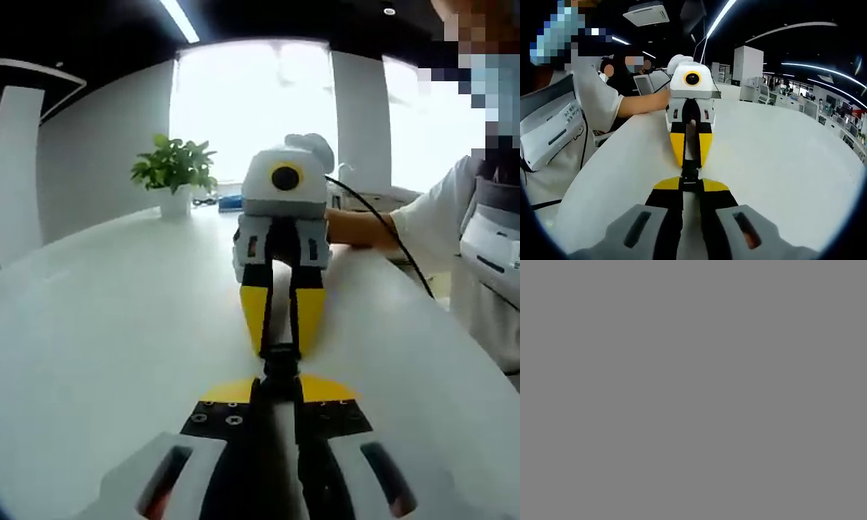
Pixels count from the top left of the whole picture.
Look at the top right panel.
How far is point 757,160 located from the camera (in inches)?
6.80

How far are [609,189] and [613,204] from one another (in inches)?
0.93

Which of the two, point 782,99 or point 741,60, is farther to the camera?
point 741,60

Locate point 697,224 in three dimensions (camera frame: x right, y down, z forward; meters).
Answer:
(0.004, 0.090, 0.082)

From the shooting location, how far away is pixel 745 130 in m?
0.281

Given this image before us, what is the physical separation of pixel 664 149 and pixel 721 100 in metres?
0.507

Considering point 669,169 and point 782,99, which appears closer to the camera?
point 669,169

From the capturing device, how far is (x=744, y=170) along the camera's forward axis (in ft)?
0.498

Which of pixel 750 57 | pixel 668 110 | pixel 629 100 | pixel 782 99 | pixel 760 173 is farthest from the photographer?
pixel 750 57

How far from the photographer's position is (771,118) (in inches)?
15.71

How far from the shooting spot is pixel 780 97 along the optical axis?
2.165 meters

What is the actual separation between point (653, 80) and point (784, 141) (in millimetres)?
1278

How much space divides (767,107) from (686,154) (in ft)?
2.085

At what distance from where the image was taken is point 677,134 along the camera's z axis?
165 millimetres

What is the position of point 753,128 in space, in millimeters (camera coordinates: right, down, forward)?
(173, -4, 292)

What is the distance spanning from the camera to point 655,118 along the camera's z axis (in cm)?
31.0

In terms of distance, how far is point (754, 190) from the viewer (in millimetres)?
117
